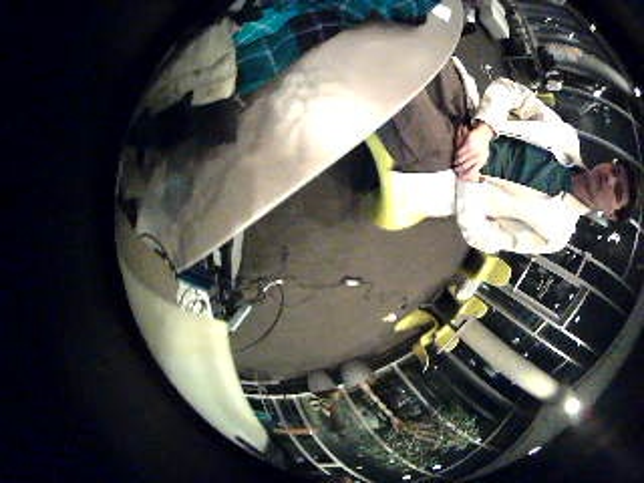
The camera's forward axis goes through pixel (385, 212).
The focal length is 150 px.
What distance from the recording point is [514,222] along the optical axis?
39.4cm

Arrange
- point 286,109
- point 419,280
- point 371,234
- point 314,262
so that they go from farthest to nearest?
point 419,280 → point 371,234 → point 314,262 → point 286,109

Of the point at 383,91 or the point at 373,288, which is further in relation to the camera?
the point at 373,288

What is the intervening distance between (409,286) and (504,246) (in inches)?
59.06

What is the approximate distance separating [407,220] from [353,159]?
0.516 m

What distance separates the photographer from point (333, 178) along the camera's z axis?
0.836 meters

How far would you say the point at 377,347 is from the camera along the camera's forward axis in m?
2.028

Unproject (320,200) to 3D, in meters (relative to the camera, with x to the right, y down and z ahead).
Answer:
(-0.384, -0.073, 0.842)

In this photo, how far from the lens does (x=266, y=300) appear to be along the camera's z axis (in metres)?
0.834

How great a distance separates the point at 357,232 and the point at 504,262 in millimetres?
2506

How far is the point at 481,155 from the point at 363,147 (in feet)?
2.275

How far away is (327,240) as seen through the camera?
949mm

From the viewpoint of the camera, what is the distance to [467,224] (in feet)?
1.533

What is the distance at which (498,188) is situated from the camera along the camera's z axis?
0.396m

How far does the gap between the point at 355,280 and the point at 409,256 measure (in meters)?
0.590

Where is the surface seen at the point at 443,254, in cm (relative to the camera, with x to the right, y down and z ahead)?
(75.2, 55.1, 187.2)

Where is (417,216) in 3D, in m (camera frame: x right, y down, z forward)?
(0.125, 0.015, 0.601)

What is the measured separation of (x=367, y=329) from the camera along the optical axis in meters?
1.624

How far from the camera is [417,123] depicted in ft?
1.053

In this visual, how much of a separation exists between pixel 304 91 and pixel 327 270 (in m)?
1.140

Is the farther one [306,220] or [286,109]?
[306,220]

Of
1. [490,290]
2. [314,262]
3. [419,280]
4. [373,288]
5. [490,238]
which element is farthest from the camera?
[490,290]
